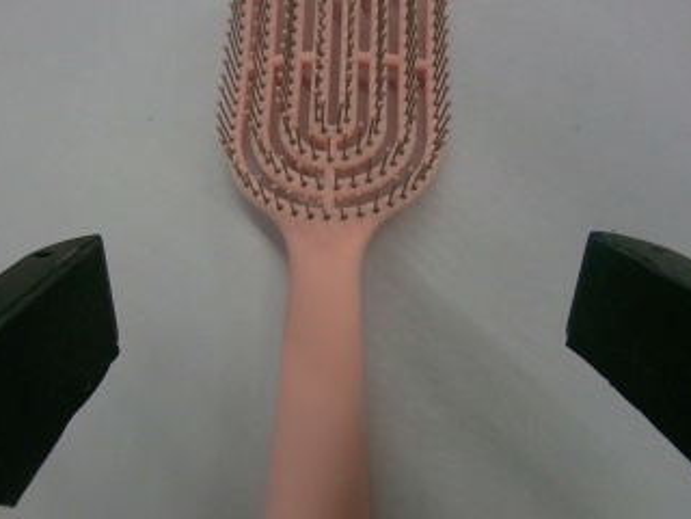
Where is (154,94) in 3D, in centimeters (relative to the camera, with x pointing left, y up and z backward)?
(7.0, 6.0, -16.6)

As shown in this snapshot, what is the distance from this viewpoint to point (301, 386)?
125 millimetres

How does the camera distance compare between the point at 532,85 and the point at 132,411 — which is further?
the point at 532,85

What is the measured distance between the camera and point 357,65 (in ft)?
0.505

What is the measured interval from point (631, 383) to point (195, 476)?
0.121 meters

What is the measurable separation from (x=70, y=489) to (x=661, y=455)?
0.179 meters

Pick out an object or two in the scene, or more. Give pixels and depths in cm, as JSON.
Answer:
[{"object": "pink plastic hairbrush", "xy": [333, 195], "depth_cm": 14.0}]

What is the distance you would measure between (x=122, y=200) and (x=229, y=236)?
0.136 feet

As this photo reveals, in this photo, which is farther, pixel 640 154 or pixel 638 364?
pixel 640 154

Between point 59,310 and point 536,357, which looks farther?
point 536,357

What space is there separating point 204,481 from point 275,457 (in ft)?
0.115

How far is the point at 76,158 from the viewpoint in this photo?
162mm

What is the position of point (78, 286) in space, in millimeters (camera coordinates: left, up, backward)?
(45, -5, -76)

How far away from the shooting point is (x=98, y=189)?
0.159 m

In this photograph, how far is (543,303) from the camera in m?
0.152

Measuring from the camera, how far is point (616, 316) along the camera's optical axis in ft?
0.276

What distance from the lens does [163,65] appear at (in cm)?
16.8

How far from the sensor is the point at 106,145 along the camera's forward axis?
0.533 ft
